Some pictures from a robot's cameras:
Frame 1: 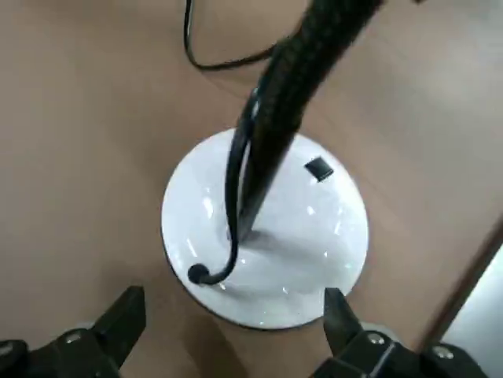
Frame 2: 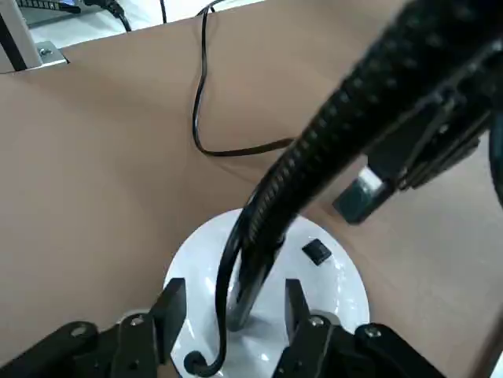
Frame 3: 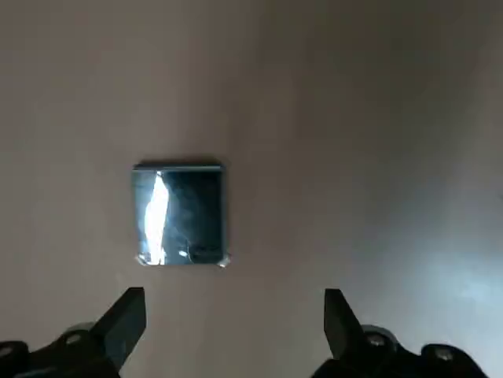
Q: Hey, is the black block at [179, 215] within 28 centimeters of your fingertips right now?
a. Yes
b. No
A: a
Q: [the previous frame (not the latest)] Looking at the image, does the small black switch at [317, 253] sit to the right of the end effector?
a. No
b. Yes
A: b
